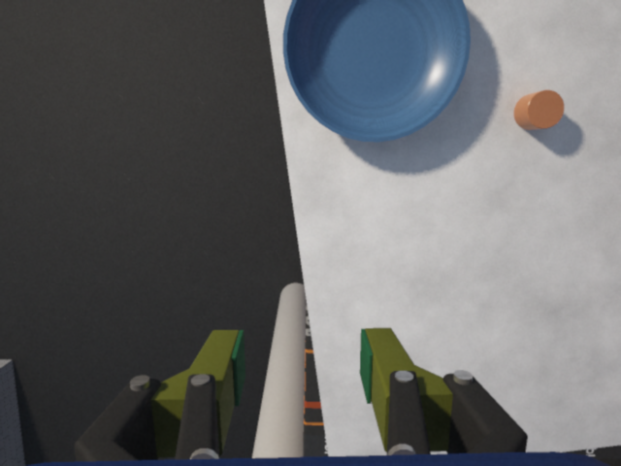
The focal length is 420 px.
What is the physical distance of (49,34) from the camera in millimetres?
1093

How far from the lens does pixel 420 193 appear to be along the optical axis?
13.70 inches

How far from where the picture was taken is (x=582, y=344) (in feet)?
1.230

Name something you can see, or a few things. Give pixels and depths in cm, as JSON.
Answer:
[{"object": "bowl", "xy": [375, 62], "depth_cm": 32.4}, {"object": "cylinder", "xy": [539, 110], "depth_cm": 31.5}]

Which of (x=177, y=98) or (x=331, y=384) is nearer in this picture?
(x=331, y=384)

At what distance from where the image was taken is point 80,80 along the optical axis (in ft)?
3.659

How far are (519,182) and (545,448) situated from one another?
251 millimetres

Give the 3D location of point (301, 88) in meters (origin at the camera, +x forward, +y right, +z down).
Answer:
(0.311, -0.007, -0.106)

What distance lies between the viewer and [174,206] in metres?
1.182

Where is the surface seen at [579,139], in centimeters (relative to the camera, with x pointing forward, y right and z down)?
(34.1, 21.7, -7.5)

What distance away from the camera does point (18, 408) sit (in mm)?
1294

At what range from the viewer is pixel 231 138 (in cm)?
114.8

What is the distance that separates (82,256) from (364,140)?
1.135 metres

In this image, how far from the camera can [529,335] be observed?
14.68 inches

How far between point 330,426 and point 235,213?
864 millimetres

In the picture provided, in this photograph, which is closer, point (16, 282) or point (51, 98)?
point (51, 98)

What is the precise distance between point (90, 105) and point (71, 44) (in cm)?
15.7

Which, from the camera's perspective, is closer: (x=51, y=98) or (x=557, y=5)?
(x=557, y=5)
